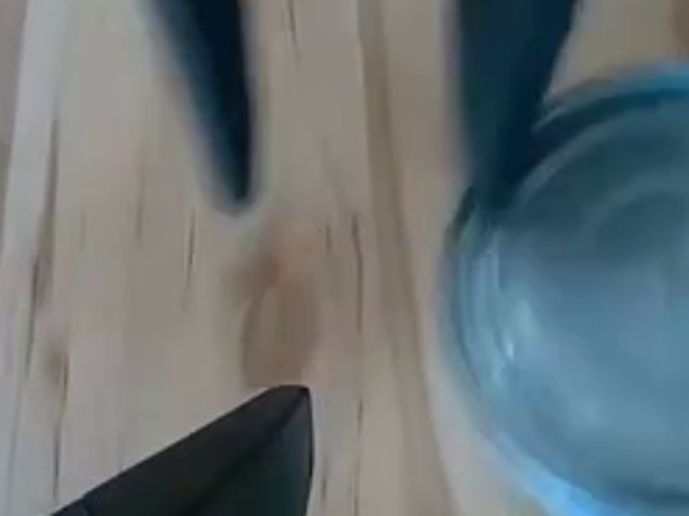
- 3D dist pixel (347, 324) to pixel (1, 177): 9.6 cm.
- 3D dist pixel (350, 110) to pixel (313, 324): 5.4 cm.
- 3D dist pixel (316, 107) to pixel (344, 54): 1.6 cm.
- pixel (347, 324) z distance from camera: 19.3 cm.
